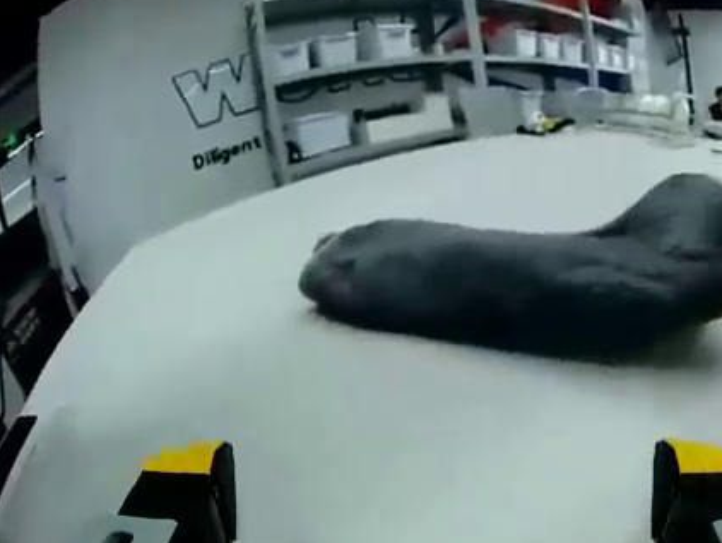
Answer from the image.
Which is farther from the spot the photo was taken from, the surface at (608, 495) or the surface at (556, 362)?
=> The surface at (556, 362)
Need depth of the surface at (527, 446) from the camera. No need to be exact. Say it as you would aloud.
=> One hundred forty-one millimetres
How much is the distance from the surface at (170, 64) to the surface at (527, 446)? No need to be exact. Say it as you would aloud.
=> Two thousand nine hundred fourteen millimetres
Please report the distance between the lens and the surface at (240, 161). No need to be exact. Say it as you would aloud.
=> Two thousand five hundred twenty millimetres
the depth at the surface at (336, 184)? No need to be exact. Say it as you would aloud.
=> Eight hundred ninety-nine millimetres
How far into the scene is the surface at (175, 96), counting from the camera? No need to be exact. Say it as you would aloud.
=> Two thousand one hundred sixty-two millimetres
